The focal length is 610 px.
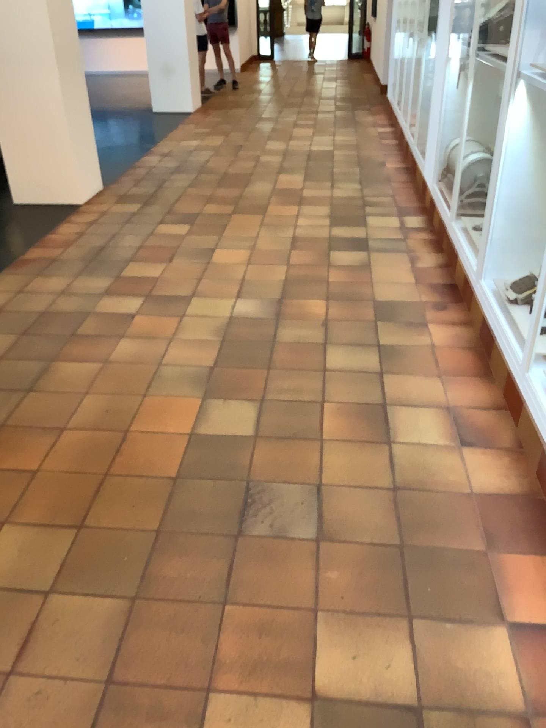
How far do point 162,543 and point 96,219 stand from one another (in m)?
3.45

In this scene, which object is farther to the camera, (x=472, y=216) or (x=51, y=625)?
(x=472, y=216)

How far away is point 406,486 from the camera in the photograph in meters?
2.08

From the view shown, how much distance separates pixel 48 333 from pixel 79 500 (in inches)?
51.5

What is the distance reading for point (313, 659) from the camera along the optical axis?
5.07ft

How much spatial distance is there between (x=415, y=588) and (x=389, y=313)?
1760 mm

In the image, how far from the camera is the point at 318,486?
2.09 metres

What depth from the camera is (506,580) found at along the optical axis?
5.71ft

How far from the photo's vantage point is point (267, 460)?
221cm

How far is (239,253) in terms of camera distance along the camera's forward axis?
400 centimetres

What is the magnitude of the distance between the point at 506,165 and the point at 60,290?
8.18 feet

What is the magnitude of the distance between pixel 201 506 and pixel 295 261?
2179mm

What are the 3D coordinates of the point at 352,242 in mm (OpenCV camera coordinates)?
(550, -779, 4148)

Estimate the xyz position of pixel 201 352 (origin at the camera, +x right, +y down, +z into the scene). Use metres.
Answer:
(-0.33, -0.02, 2.88)

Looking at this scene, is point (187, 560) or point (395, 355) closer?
point (187, 560)

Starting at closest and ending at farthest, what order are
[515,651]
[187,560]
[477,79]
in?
1. [515,651]
2. [187,560]
3. [477,79]

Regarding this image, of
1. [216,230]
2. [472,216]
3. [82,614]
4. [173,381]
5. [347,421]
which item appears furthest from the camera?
[216,230]

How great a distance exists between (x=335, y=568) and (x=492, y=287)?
180 cm

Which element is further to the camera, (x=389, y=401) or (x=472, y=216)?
(x=472, y=216)

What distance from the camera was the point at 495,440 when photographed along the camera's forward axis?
89.9 inches

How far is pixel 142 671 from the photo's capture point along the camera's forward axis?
153 centimetres

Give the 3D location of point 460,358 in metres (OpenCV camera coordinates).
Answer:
(0.87, 0.01, 2.81)

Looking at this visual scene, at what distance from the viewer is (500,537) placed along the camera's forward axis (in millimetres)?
1877
